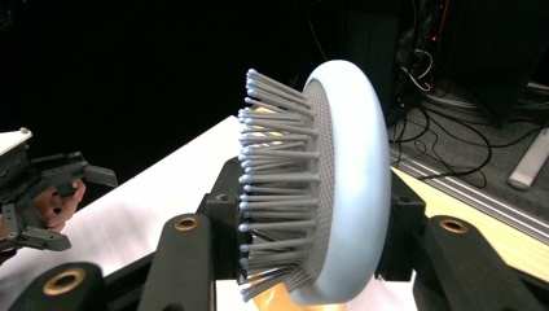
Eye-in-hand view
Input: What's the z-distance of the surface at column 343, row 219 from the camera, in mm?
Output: Around 67 millimeters.
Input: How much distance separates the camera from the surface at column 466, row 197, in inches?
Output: Around 45.9 inches.
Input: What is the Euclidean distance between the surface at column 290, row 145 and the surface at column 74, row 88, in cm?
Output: Around 107.4 centimeters.
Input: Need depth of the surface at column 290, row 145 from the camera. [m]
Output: Around 0.083 meters.
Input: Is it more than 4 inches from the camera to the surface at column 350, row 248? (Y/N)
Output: N.
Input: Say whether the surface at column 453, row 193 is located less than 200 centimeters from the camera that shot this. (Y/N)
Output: Y.
